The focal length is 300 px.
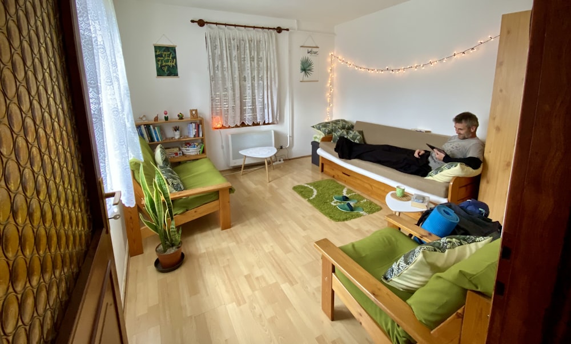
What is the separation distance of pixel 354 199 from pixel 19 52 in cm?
341

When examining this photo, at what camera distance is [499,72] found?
2.50 meters

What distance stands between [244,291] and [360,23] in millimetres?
4377

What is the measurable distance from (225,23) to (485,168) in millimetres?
3739

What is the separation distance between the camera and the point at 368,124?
4.60 meters

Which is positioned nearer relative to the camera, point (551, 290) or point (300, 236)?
point (551, 290)

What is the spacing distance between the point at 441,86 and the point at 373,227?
2040mm

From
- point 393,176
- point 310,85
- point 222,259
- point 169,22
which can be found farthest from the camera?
point 310,85

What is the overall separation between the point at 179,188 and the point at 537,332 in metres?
2.62

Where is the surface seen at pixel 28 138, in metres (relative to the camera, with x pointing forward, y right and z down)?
(0.60, -0.52, -0.07)

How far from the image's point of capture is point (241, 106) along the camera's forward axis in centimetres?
464

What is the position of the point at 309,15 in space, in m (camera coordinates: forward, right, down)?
(4.49, 0.36, -2.37)

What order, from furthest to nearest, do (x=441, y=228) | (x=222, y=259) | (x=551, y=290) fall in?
(x=222, y=259) > (x=441, y=228) > (x=551, y=290)

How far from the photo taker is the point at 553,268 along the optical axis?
1.49 feet

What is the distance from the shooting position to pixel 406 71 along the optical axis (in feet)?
13.4

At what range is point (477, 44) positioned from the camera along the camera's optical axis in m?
3.22

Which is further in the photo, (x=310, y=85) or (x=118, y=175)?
(x=310, y=85)

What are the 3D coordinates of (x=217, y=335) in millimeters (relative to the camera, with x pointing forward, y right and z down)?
(1746, -399, 960)

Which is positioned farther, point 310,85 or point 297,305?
point 310,85

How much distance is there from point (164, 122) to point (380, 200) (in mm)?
2990

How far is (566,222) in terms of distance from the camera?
1.42 ft

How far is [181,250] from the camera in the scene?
96.9 inches

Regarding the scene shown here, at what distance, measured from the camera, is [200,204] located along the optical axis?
2.79 metres
